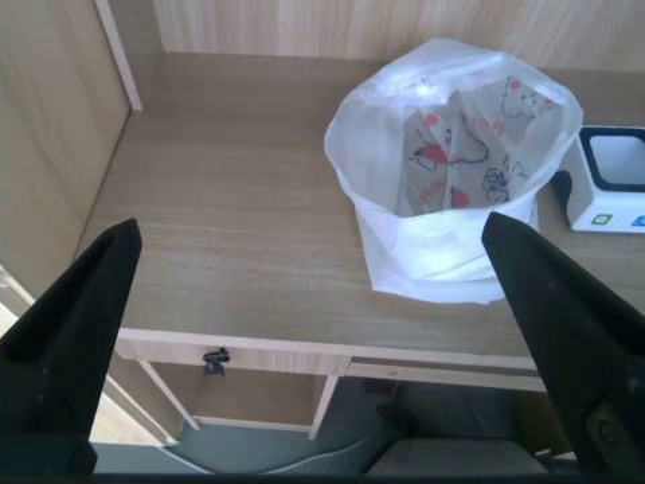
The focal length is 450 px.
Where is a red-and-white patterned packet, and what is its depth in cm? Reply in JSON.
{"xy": [450, 148], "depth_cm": 57.1}
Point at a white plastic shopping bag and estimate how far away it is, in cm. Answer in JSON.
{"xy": [429, 242], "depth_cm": 39.4}
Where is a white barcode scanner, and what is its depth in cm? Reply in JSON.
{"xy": [621, 175], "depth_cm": 47.9}
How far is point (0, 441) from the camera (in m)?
0.067
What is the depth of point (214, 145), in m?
0.586
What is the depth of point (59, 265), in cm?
46.2
